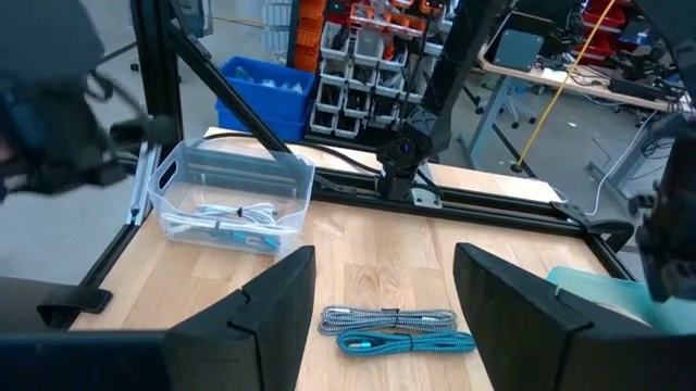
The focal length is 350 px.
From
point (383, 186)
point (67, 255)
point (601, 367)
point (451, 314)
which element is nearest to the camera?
point (601, 367)

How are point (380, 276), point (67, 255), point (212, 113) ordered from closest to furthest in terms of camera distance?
point (380, 276)
point (67, 255)
point (212, 113)

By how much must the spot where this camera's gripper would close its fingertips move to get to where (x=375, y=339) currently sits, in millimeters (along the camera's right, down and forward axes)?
(18, 139, 277)

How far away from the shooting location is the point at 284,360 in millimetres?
73

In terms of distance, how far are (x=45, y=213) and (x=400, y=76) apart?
1.881m

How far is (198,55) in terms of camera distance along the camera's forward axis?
441 mm

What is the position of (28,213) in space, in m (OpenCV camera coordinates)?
(-1.358, 0.068, 1.464)

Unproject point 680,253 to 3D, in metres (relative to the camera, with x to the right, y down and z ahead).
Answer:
(0.337, 0.057, 0.353)

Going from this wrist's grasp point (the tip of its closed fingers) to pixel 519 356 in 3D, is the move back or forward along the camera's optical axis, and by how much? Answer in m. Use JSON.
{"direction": "back", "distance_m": 0.038}

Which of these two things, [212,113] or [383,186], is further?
[212,113]

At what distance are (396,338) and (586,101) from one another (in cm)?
555.1

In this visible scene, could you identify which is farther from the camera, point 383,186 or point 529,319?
point 383,186

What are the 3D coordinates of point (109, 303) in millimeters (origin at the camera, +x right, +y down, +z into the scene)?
(-258, 114, 372)

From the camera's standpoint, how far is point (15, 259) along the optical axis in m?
1.284

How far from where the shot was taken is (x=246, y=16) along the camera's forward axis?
3651mm

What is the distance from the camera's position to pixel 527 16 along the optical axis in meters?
1.858

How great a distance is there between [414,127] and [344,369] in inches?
13.17

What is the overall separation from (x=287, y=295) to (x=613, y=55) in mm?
3051

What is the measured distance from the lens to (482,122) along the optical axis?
2.603 m

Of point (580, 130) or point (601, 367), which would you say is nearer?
point (601, 367)

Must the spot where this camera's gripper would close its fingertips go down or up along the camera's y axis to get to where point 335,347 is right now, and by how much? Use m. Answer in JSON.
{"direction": "down", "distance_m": 0.146}

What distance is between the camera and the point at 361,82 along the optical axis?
2.056m

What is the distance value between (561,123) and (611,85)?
1936mm

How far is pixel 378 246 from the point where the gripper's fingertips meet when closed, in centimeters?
41.9

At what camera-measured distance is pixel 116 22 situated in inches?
133.53

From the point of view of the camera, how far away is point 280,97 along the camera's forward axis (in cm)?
207.3

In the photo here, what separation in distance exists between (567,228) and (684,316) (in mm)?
206
